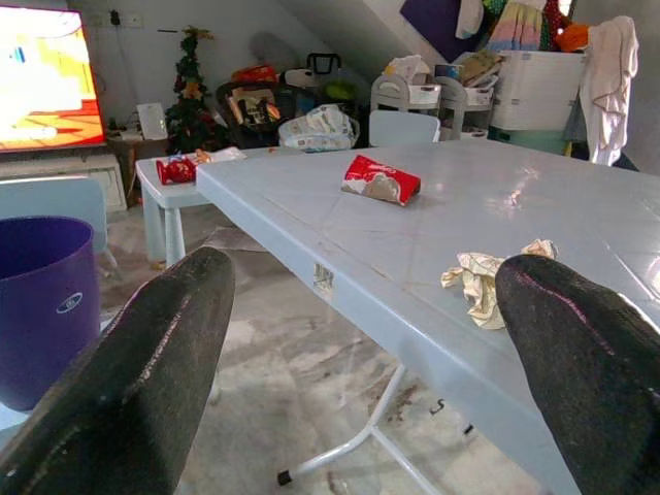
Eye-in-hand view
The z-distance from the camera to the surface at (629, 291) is 36.9 cm.
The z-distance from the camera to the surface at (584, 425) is 7.0 cm.
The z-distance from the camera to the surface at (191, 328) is 7.1 cm.
